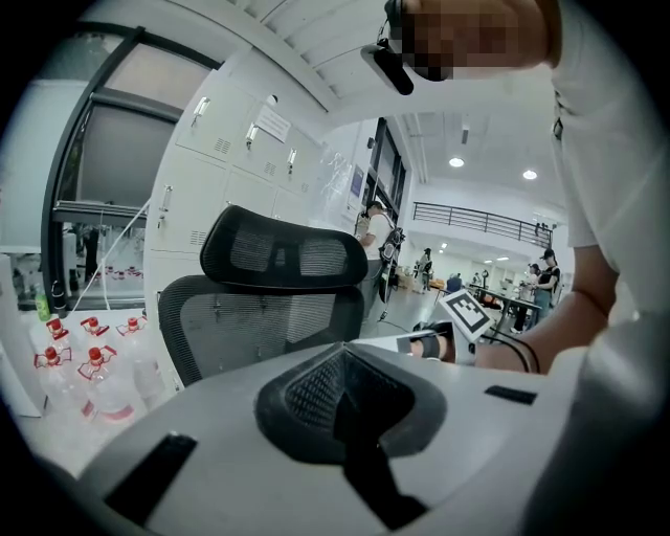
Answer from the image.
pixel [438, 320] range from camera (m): 0.17
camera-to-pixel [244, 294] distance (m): 0.32
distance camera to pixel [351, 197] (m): 2.29
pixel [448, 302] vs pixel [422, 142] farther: pixel [422, 142]
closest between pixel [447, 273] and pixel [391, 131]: pixel [391, 131]
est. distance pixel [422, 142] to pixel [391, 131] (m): 1.21
